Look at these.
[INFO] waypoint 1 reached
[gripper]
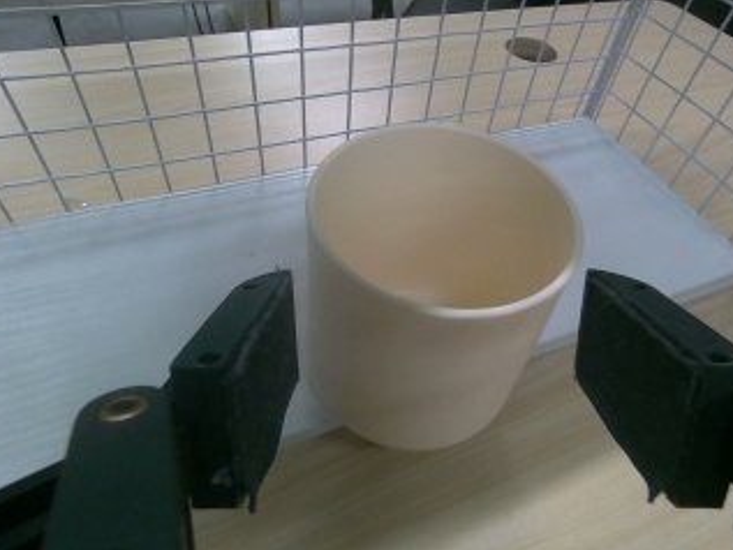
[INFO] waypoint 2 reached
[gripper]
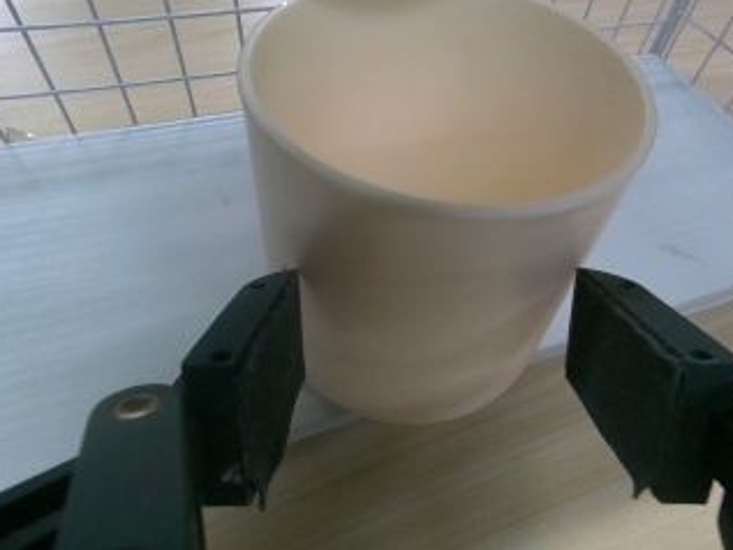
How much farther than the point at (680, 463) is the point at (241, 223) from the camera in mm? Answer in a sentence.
Depth-wise, the point at (241, 223) exceeds the point at (680, 463) by 120 mm.
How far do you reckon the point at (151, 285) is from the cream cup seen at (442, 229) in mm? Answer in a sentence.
Measured point to point, the point at (151, 285) and the cream cup seen at (442, 229) are 130 mm apart.
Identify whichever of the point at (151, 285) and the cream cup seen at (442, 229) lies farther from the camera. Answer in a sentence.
Of the point at (151, 285) and the cream cup seen at (442, 229), the one farther from the camera is the point at (151, 285).
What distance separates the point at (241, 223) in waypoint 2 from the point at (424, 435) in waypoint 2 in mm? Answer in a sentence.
The distance from the point at (241, 223) in waypoint 2 to the point at (424, 435) in waypoint 2 is 102 mm.
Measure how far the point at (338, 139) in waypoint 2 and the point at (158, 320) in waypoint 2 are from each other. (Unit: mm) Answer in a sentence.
The Euclidean distance from the point at (338, 139) in waypoint 2 to the point at (158, 320) in waypoint 2 measures 83 mm.
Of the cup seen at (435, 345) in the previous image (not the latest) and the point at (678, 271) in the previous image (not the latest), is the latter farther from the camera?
yes
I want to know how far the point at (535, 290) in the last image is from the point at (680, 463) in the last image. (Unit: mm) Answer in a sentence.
The estimated distance from the point at (680, 463) in the last image to the point at (535, 290) in the last image is 35 mm.
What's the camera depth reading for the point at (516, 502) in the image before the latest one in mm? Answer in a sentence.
From the lens, the point at (516, 502) in the image before the latest one is about 196 mm away.
